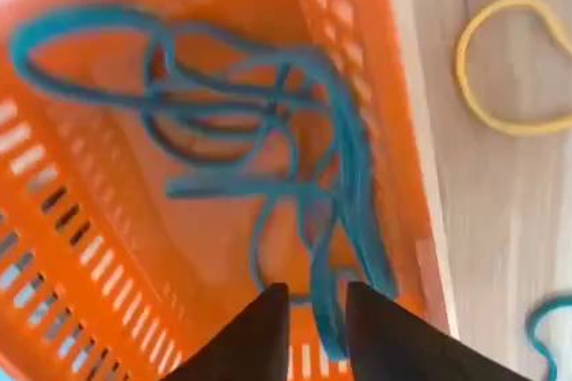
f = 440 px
Input: Along the approach vector, what's the offset from the TCP to the bin located at x=84, y=234? Report lengths in inches.
Output: 1.5 inches
Input: Quick one: is the bin located at x=84, y=234 leftward of the tool tip? Return a boolean.
Output: true
